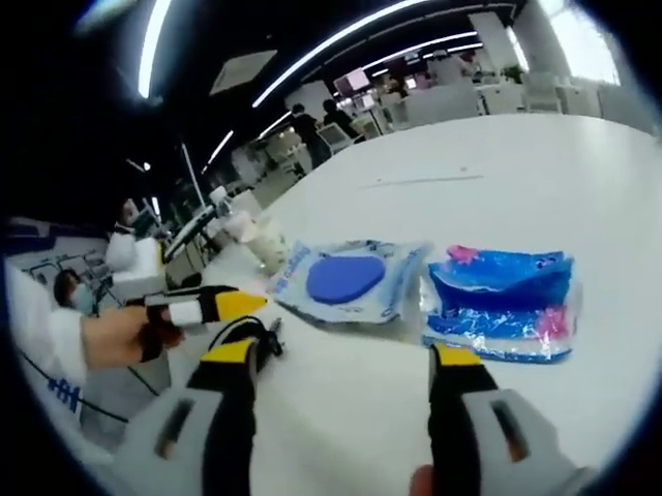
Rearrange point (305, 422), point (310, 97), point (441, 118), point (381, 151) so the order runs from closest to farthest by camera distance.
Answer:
point (305, 422), point (381, 151), point (441, 118), point (310, 97)

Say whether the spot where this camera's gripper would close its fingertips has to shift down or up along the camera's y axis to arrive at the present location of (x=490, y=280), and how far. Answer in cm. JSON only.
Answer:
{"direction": "up", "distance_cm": 3.3}

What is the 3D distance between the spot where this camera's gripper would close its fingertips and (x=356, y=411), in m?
0.072

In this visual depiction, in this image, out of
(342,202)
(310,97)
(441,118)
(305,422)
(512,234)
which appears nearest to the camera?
(305,422)

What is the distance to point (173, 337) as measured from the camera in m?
0.187

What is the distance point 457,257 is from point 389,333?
0.323ft

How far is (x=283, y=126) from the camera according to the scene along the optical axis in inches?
180.83

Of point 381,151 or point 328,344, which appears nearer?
point 328,344

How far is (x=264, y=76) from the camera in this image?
125.44 inches

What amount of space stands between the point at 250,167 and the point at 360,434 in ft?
18.575

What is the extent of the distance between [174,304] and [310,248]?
22.3 centimetres

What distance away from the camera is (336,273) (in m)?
0.268

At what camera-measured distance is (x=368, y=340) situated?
0.188 m

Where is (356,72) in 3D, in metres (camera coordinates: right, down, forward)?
(0.255, -2.847, 2.573)

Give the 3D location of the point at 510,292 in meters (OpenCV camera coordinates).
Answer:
(0.128, 0.031, 0.124)

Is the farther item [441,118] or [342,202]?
[441,118]

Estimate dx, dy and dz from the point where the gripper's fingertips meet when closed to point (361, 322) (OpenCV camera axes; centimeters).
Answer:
(0.8, 0.9, 6.1)

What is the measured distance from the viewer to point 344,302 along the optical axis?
0.228 meters

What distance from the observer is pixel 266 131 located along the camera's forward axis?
454.9 centimetres

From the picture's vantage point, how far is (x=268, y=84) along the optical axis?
3482 millimetres

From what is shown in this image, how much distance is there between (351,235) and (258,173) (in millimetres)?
5368

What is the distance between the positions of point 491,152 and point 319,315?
466mm

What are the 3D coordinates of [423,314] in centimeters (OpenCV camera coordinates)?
(6.6, 5.0, 15.8)

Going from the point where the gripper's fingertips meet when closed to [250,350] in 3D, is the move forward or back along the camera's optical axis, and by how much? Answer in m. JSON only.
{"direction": "back", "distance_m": 0.027}

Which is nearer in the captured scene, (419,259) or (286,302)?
(419,259)

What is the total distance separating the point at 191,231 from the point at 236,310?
0.571 meters

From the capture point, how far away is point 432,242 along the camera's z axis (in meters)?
0.246
